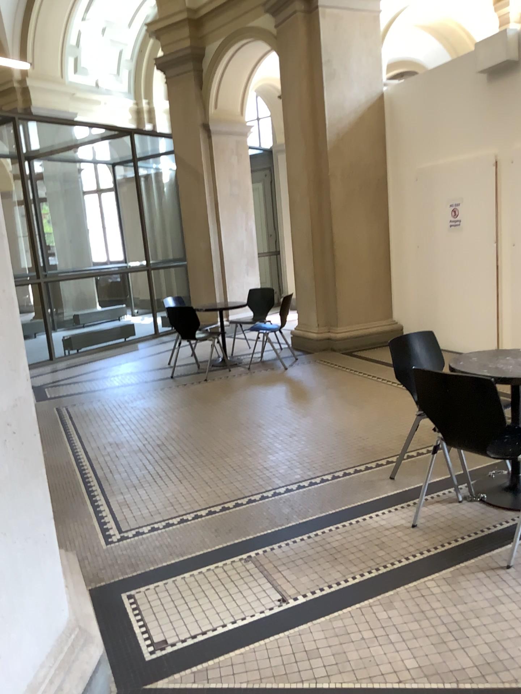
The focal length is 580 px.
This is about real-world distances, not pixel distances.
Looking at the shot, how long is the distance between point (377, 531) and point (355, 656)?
84 centimetres

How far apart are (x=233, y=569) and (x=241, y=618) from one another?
13.5 inches

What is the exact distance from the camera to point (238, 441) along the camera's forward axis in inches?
165

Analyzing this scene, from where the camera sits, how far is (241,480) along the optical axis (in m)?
3.54

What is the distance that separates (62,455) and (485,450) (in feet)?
9.51

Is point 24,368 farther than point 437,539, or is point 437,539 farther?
point 437,539

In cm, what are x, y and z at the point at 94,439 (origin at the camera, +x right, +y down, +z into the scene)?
(-129, 73, 447)

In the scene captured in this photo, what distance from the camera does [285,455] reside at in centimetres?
386

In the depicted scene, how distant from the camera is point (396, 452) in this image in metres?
3.74

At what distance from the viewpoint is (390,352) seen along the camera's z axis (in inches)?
132

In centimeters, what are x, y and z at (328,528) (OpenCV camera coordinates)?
(33, 91, 284)

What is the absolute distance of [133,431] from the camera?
4.62 meters

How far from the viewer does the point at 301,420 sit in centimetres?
453

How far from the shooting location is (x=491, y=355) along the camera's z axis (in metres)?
3.09

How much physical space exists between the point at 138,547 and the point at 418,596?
1.34m

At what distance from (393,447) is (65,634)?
257cm

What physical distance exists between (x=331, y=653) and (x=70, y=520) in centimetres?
170

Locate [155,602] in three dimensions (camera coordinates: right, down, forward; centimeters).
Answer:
(-44, 106, 237)

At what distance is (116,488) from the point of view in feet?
11.6
